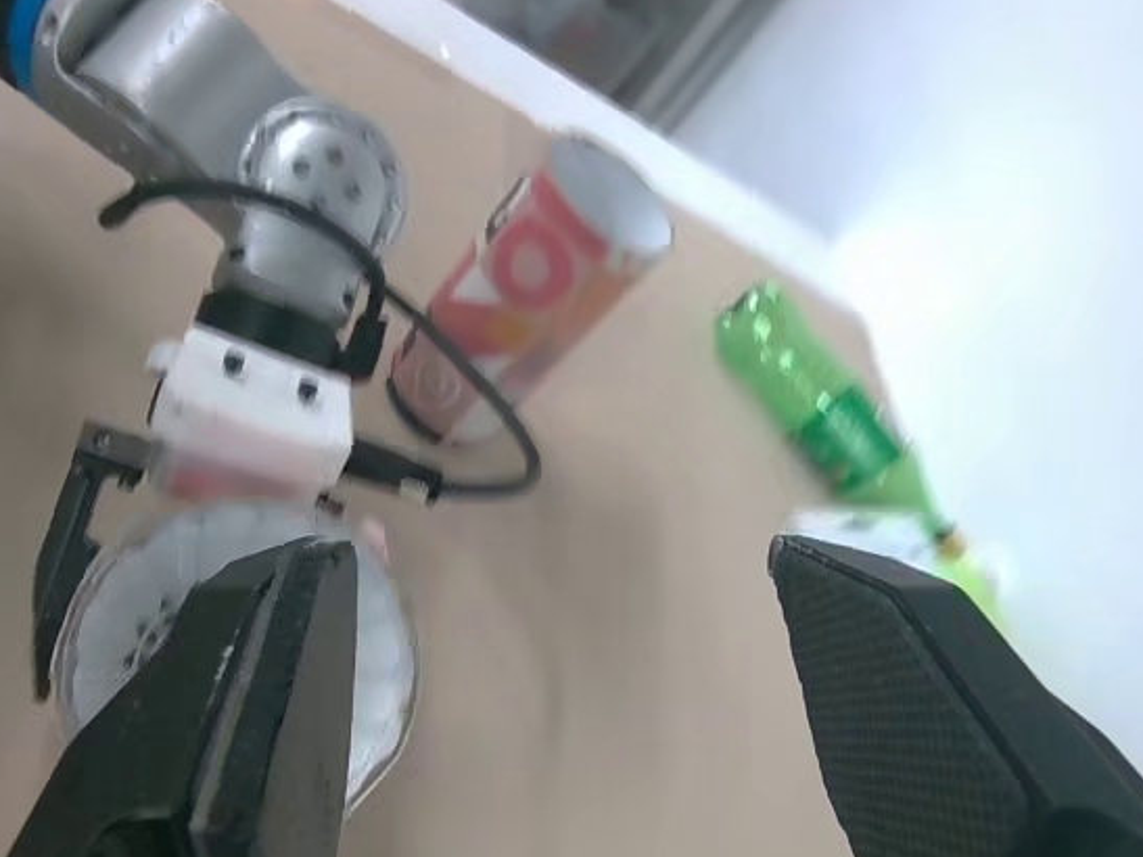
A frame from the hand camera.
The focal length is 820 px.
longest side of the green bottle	9.2 inches
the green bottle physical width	2.3 inches
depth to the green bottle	22.9 inches
